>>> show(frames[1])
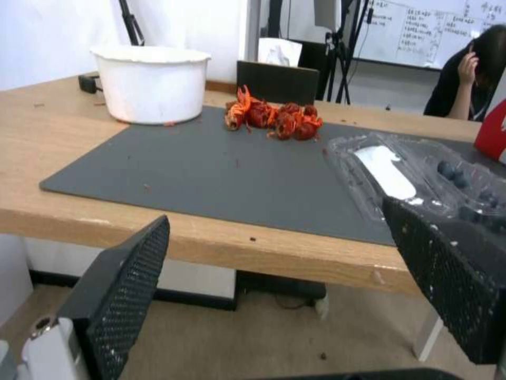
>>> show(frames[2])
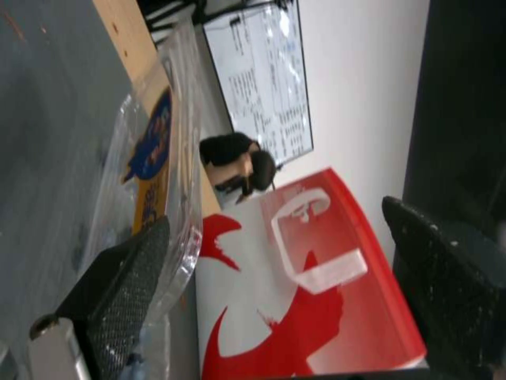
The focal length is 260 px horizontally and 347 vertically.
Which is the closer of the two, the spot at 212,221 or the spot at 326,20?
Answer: the spot at 212,221
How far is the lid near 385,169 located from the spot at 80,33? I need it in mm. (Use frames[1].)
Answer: ~924 millimetres
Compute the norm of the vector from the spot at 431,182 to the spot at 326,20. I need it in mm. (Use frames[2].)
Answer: ~2514 millimetres
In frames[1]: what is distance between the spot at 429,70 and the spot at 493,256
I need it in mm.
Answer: ~3018 millimetres
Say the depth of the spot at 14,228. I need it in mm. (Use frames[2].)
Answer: ~154 millimetres
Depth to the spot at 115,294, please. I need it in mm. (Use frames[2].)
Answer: ~73 millimetres
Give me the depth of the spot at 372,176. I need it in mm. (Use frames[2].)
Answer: ~3755 millimetres
